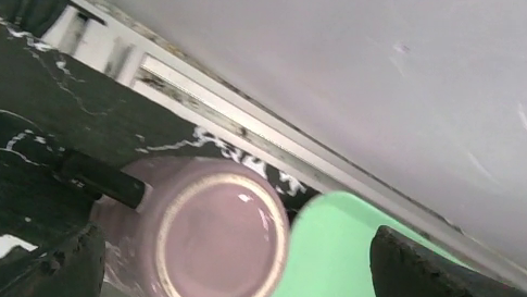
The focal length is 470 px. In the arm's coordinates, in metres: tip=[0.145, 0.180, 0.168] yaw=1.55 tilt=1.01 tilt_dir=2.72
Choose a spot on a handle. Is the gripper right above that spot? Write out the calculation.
Handle: at (83, 171)
Where the gripper would land: (156, 223)
Gap right in the picture: about -0.022 m
Gap up in the picture: about 0.024 m
Picture right, in the arm's axes = (cos(yaw), sin(yaw)) = (cos(1.55), sin(1.55)) = (0.021, 1.000)
Picture up, in the arm's axes = (-sin(yaw), cos(yaw)) = (-1.000, 0.021)
Move = gap right * picture right + gap up * picture up = -0.022 * (0.021, 1.000) + 0.024 * (-1.000, 0.021) = (-0.024, -0.021) m
Goal = tip + move = (0.145, 0.180) + (-0.024, -0.021) = (0.121, 0.159) m
Length of the move = sqrt((-0.024)^2 + (-0.021)^2) = 0.032 m
Lined up (within 0.02 m)? 0.032 >= 0.02, so no
